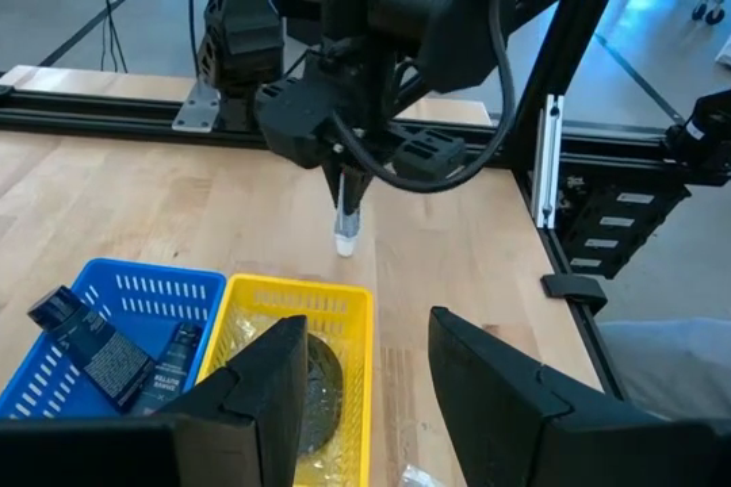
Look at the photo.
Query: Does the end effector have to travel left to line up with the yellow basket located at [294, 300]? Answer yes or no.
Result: yes
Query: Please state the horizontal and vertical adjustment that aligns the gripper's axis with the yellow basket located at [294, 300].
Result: 3.5 cm to the left, 10.4 cm down
